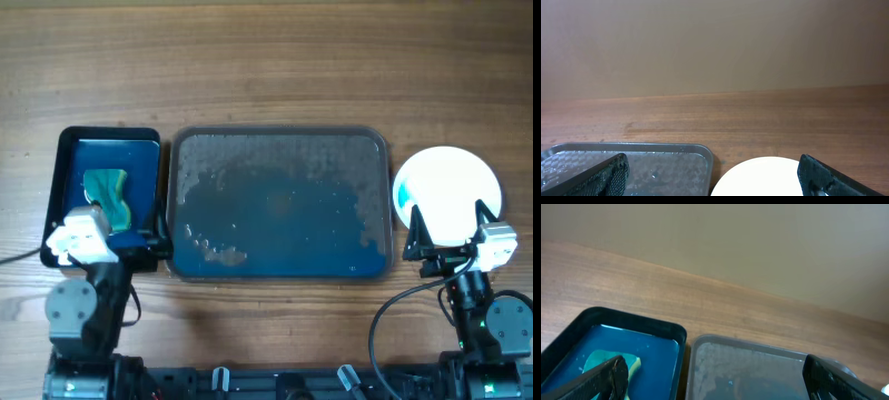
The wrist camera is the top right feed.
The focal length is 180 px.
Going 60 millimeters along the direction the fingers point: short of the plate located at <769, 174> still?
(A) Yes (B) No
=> (A) Yes
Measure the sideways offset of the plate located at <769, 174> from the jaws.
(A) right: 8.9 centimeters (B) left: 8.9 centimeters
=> (A) right: 8.9 centimeters
